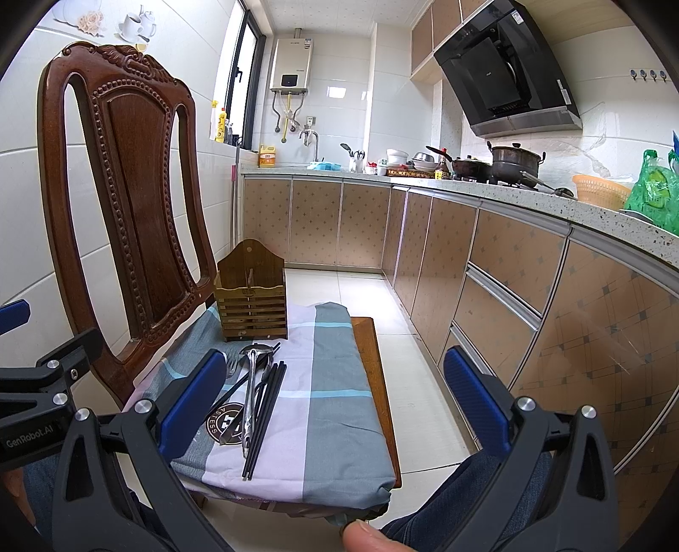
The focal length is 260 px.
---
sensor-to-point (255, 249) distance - 0.509 m.
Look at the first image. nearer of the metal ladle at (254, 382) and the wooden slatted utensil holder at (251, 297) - The metal ladle.
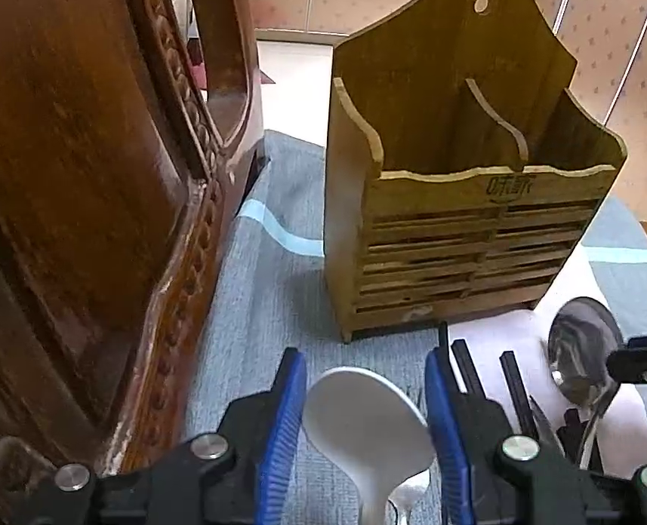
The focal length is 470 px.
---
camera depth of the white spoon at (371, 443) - 0.122 m.
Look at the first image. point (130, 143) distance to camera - 0.290 m.
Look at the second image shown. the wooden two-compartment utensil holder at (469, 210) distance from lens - 0.194 m.
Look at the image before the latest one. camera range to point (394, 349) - 1.217 m.
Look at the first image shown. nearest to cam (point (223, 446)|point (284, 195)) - Point (223, 446).
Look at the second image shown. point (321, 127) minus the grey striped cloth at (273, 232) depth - 0.906 m.
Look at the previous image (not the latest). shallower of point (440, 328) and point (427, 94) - Point (440, 328).
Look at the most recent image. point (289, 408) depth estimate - 0.102 m.
